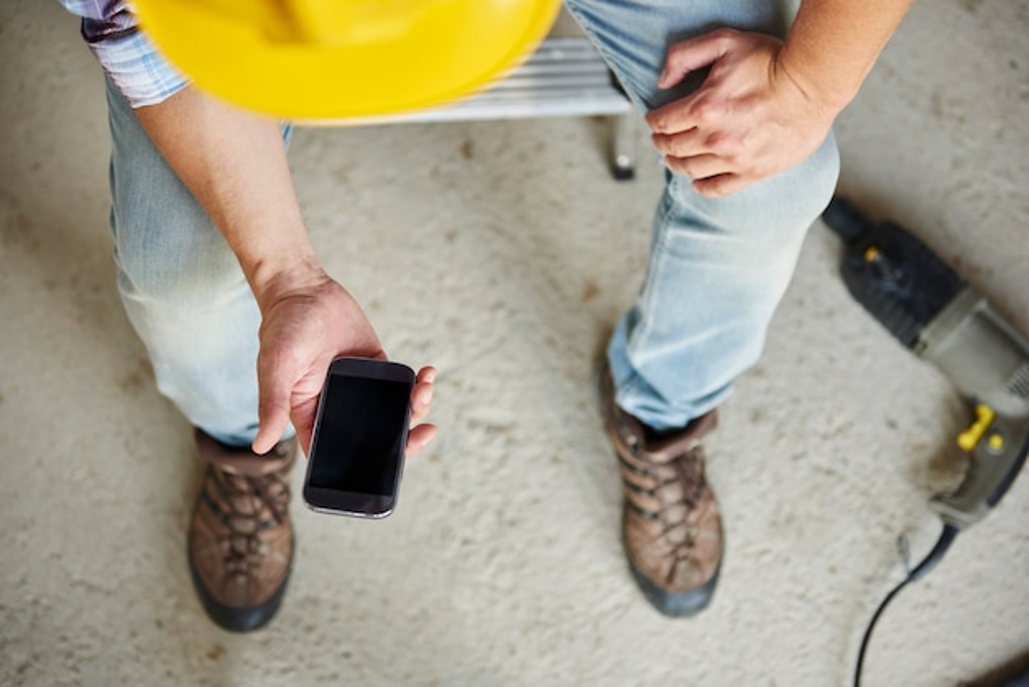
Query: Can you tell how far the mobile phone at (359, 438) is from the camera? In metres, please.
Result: 1.3 m.
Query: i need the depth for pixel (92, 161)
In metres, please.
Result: 1.8 m.
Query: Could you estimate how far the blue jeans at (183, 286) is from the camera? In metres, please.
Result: 1.3 m.
